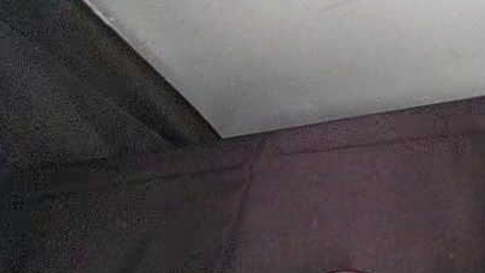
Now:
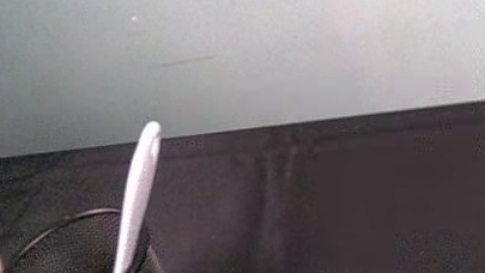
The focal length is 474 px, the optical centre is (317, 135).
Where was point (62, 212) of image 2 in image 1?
[280, 209]
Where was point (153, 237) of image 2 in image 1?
[380, 253]
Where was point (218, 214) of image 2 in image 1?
[450, 223]
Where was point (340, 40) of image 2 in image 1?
out of view
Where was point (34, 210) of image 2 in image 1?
[252, 205]
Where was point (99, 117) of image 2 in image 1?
[278, 65]
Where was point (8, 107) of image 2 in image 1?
[196, 65]
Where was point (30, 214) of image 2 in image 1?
[250, 211]
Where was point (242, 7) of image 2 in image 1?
out of view
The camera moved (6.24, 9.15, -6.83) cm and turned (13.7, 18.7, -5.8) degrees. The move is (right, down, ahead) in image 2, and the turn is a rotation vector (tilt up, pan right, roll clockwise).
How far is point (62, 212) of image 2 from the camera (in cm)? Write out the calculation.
Match in image 1: (280, 209)
Lens distortion: small
Corrected for the turn = (280, 209) rotated by (-13.7, -18.7, 5.8) degrees = (89, 332)
Parallax in y = 332 - 212 = 120 px
Pixels from centre = 332 - 135 = 197 px
Depth = (focal length * move down - pixels from centre * move ahead) / parallax = (474 * 9.15 - 197 * (-6.83)) / 120 = (4337.1 - (-1345.51)) / 120 = 5682.61 / 120 = 47.4 cm
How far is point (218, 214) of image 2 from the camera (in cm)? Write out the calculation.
Match in image 1: (450, 223)
Lens distortion: small
Corrected for the turn = (450, 223) rotated by (-13.7, -18.7, 5.8) degrees = (280, 349)
Parallax in y = 349 - 214 = 135 px
Pixels from centre = 349 - 135 = 214 px
Depth = (focal length * move down - pixels from centre * move ahead) / parallax = (474 * 9.15 - 214 * (-6.83)) / 135 = (4337.1 - (-1461.62)) / 135 = 5798.72 / 135 = 43.0 cm
